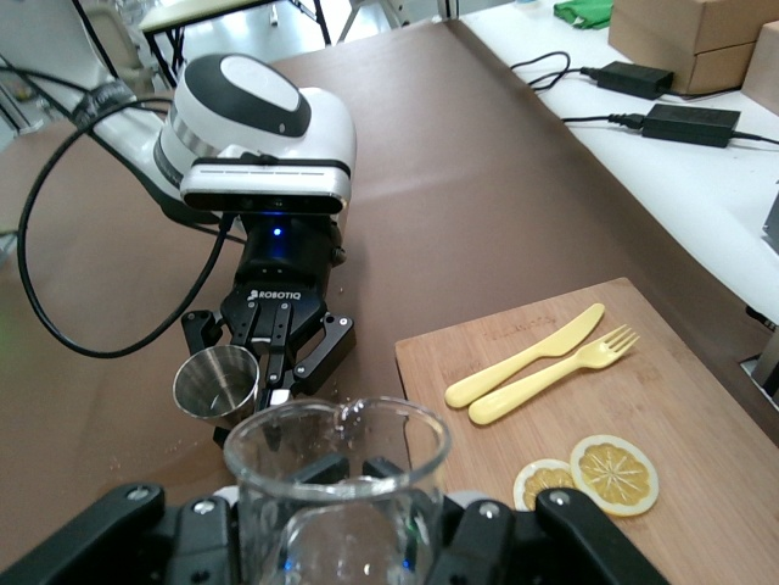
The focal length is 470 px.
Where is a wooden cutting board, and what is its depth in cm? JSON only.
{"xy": [710, 530], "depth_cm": 29.8}
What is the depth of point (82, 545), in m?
0.086
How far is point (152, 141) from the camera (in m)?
0.394
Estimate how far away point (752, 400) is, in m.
0.360
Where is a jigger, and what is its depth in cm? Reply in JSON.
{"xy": [214, 384], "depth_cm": 27.9}
